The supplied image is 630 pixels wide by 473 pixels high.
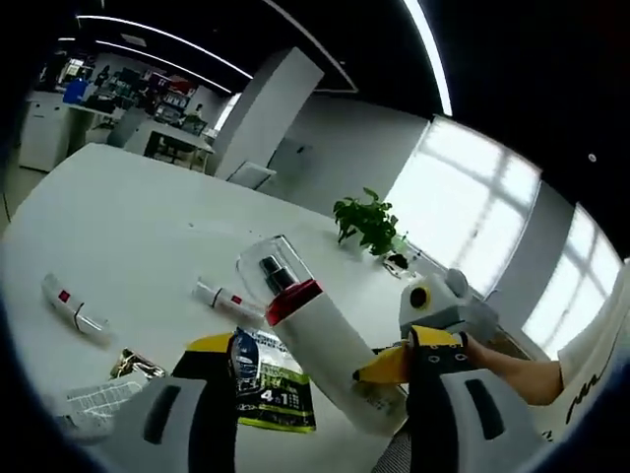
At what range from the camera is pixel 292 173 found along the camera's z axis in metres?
3.409

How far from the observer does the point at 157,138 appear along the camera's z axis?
2061mm

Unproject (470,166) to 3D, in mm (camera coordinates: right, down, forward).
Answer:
(1886, -872, 2005)

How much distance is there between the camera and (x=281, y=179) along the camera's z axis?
3535 mm

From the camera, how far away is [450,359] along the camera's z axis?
0.064 meters

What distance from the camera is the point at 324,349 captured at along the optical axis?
0.349 ft

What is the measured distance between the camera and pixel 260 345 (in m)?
0.265

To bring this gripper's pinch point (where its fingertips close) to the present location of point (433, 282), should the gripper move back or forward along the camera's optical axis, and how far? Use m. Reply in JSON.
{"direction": "forward", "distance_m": 0.072}

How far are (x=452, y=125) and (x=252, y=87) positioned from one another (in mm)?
2876

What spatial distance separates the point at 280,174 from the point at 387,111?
83.42 inches

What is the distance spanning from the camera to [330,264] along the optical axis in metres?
0.757

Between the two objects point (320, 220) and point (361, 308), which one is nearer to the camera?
point (361, 308)

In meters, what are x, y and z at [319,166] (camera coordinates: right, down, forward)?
(-0.003, -1.090, 3.148)

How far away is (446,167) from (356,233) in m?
2.018

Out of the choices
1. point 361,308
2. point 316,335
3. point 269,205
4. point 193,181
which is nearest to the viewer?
point 316,335

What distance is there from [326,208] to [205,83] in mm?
5209

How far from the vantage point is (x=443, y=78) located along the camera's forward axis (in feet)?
4.431

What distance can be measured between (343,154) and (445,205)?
1.650 metres

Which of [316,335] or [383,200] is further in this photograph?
[383,200]

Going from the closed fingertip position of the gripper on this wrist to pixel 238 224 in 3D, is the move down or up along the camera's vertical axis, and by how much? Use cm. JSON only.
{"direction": "up", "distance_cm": 8.7}

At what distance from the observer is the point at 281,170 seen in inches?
140.26

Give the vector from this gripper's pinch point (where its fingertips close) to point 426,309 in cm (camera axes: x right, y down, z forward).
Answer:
(11.6, 2.8, 6.6)

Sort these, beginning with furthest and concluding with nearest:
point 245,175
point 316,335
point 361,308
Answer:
point 245,175
point 361,308
point 316,335

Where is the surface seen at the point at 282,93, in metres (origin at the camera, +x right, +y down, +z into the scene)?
(-0.527, -1.996, 2.396)

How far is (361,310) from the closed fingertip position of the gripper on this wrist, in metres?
0.467

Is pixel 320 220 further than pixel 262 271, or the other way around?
pixel 320 220

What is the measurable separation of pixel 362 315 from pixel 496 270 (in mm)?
2280
